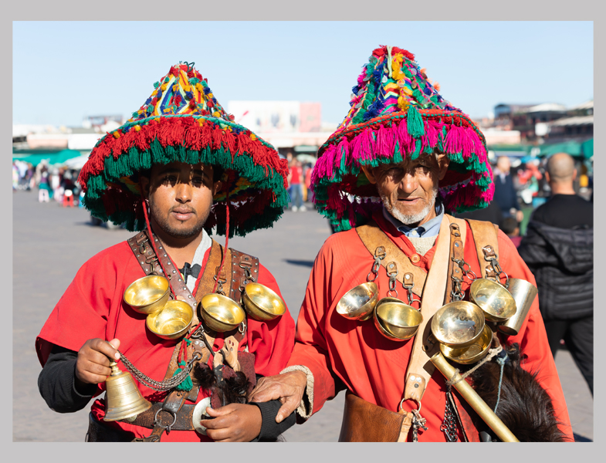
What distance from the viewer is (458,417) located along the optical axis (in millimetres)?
2256

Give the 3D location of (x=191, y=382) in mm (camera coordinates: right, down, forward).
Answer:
(-413, 557, 2230)

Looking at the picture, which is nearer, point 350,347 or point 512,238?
point 350,347

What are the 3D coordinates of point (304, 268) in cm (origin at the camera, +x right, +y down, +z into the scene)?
(3, 66, 1069)

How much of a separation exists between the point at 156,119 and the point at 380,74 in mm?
911

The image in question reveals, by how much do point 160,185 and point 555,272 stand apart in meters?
3.11

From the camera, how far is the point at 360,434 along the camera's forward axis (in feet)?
7.66

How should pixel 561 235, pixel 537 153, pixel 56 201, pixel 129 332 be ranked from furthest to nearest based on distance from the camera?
pixel 537 153
pixel 56 201
pixel 561 235
pixel 129 332

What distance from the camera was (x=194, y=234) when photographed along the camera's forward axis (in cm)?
243

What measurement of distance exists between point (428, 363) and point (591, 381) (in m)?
2.55

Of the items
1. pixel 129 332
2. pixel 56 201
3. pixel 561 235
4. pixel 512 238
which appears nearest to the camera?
pixel 129 332

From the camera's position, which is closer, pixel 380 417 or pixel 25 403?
pixel 380 417

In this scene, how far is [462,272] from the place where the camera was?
2.40 metres

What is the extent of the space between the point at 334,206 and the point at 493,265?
0.75m

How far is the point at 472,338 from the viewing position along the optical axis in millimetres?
2195

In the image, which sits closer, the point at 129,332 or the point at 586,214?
the point at 129,332

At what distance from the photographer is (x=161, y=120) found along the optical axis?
7.52ft

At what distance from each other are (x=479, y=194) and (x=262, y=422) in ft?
4.45

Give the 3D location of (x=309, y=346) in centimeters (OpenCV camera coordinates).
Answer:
(3, 48, 250)

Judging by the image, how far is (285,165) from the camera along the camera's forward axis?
2.56 meters

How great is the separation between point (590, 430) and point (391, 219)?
9.87ft

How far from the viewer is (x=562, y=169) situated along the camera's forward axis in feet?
15.6

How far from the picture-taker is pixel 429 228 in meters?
2.54
